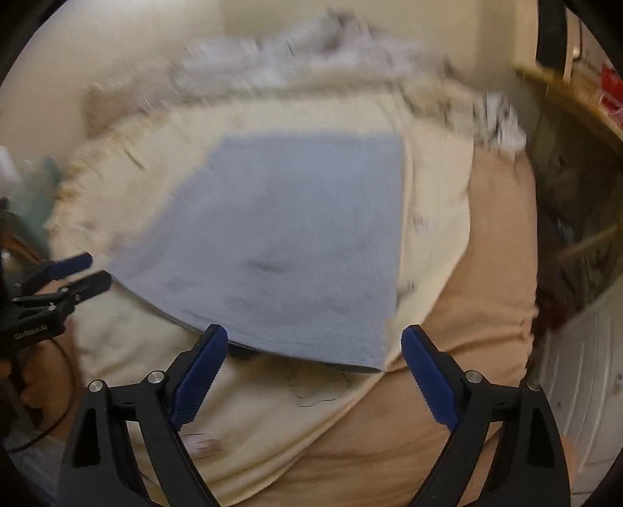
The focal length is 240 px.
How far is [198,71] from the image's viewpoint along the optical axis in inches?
29.80

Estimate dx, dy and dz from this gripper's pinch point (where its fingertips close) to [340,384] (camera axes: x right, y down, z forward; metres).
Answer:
(0.020, 0.053, 0.027)

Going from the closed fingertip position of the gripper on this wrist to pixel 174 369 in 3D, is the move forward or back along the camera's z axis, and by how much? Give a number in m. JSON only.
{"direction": "back", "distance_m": 0.059}

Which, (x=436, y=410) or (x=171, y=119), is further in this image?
(x=171, y=119)

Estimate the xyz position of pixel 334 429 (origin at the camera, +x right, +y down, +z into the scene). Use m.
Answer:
(0.017, 0.121, 0.139)

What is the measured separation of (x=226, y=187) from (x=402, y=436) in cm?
35.5

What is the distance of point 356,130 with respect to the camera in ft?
1.241

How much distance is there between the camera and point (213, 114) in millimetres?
592

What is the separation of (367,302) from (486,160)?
0.333 metres

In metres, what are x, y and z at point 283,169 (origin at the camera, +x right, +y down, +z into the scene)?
(-0.040, -0.131, 0.328)

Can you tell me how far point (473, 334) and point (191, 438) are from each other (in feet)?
0.820

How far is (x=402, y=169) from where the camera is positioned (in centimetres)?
28.7

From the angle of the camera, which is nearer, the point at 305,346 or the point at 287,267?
the point at 305,346

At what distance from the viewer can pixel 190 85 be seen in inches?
30.03

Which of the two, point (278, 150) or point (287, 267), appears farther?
point (278, 150)

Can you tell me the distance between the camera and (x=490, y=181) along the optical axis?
0.264m

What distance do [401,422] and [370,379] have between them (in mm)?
43

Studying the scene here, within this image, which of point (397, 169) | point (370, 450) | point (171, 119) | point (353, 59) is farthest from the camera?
point (171, 119)

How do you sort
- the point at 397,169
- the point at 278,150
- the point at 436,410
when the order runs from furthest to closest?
the point at 278,150
the point at 397,169
the point at 436,410

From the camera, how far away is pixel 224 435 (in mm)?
138

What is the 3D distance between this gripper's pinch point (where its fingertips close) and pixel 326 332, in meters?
0.046

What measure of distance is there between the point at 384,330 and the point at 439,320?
0.057m

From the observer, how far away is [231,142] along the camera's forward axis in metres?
0.424

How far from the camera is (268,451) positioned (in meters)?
0.131

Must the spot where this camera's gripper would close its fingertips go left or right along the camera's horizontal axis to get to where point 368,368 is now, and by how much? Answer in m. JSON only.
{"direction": "right", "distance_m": 0.039}

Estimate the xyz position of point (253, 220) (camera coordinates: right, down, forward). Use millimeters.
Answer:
(-67, -46, 271)

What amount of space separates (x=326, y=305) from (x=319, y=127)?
1.192 feet
